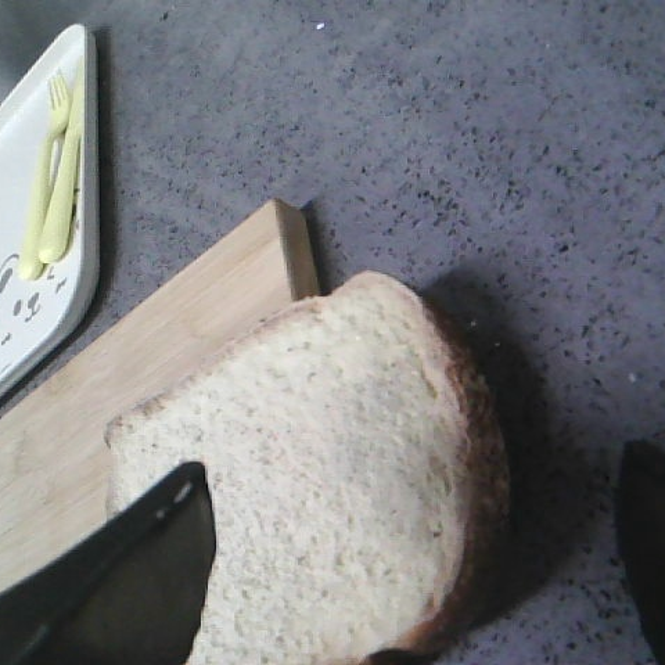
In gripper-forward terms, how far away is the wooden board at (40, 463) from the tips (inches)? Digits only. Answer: 6.3
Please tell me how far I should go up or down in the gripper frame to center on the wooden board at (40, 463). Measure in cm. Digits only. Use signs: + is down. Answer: 9.5
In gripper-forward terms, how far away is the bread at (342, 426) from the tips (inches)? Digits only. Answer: 2.3
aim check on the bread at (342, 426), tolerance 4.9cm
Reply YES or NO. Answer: YES
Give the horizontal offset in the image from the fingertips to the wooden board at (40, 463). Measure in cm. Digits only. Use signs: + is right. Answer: -16.4
